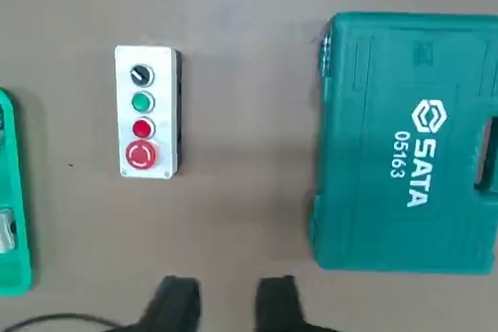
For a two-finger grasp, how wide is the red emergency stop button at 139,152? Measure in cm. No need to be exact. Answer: Probably around 4 centimetres.
